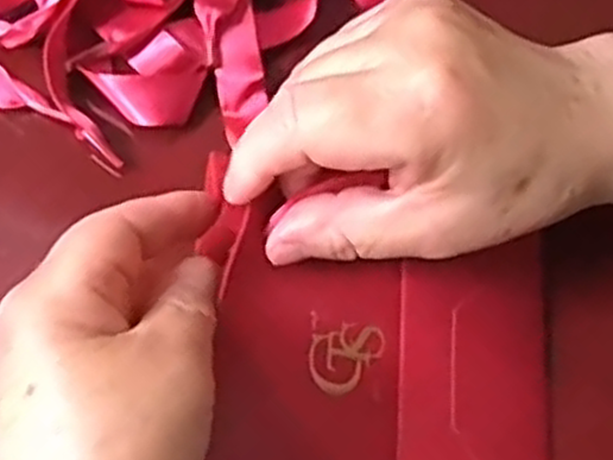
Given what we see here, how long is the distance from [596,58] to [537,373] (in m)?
0.12

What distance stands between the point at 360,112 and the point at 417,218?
0.04m

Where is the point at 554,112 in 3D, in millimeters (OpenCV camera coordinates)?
(70, -33, 251)

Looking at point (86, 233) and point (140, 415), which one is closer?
point (140, 415)

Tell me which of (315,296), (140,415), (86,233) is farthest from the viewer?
(315,296)

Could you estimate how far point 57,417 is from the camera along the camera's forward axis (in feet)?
0.68

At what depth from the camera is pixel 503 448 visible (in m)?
0.30

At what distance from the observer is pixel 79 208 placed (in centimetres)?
34.1

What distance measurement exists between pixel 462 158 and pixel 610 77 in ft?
0.21

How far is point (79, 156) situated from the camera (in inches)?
13.74

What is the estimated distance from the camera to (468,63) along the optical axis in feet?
0.77

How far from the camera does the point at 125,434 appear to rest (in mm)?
205

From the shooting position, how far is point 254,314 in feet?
0.89

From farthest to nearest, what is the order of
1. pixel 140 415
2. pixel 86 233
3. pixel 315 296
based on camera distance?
pixel 315 296
pixel 86 233
pixel 140 415

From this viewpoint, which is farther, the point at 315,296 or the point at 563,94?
the point at 315,296

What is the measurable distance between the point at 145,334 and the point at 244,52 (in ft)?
0.56

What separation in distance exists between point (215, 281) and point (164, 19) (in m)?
0.14

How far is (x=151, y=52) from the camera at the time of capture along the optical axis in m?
0.35

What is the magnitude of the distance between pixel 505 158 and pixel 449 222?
0.03 meters

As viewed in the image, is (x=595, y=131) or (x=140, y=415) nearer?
(x=140, y=415)

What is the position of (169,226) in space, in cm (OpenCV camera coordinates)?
(-4.2, -0.1, 26.2)

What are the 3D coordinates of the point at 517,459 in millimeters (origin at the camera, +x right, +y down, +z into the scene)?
(75, 82, 307)

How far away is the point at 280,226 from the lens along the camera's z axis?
0.27 metres
